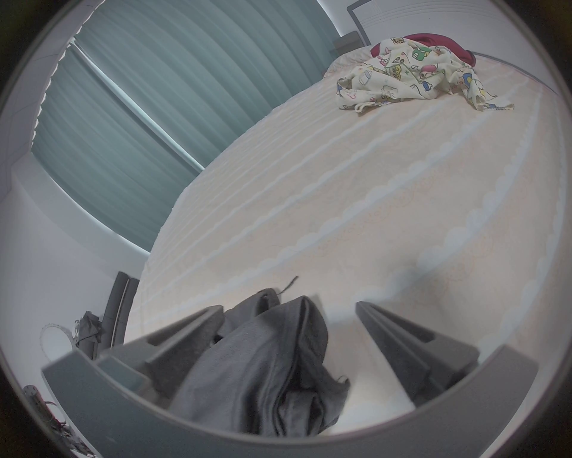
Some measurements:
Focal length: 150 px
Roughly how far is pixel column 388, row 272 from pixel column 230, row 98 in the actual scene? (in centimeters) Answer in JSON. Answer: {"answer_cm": 151.3}
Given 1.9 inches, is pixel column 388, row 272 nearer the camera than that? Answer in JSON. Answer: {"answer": false}
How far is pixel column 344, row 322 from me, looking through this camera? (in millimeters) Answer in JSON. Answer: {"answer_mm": 99}
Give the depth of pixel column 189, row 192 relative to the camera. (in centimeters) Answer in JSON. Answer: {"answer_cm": 86.1}
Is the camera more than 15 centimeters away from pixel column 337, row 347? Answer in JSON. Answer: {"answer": false}
